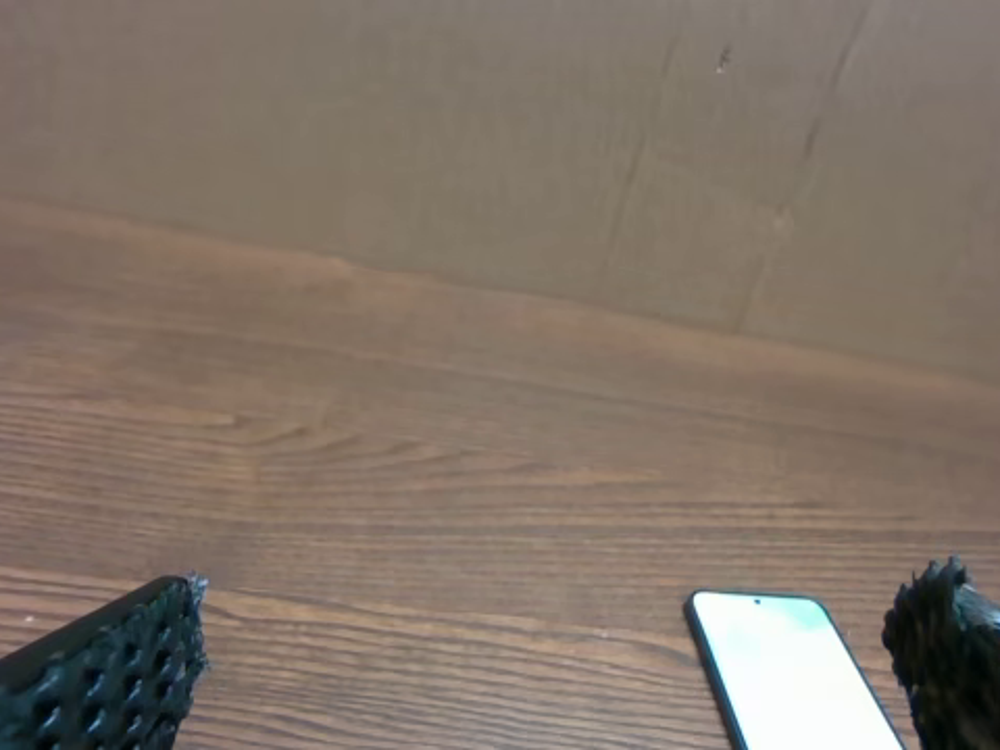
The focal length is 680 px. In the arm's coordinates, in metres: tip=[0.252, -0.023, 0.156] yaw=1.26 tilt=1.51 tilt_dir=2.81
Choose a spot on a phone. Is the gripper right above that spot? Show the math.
Phone: at (798, 701)
Where the gripper would land: below the image
Offset right in the image ≈ 0.163 m
Offset up in the image ≈ 0.120 m
Image right, in the arm's axes = (cos(yaw), sin(yaw)) = (cos(1.26), sin(1.26)) = (0.306, 0.952)
Image up, in the arm's axes = (-sin(yaw), cos(yaw)) = (-0.952, 0.306)
Move = offset right · image right + offset up · image up = 0.163 · (0.306, 0.952) + 0.120 · (-0.952, 0.306) = (-0.064, 0.192) m
Target = tip + move = (0.252, -0.023) + (-0.064, 0.192) = (0.188, 0.169) m
Length of the move = √((-0.064)² + 0.192²) = 0.202 m
Lined up (within 0.02 m)? 0.202 ≥ 0.02, so no
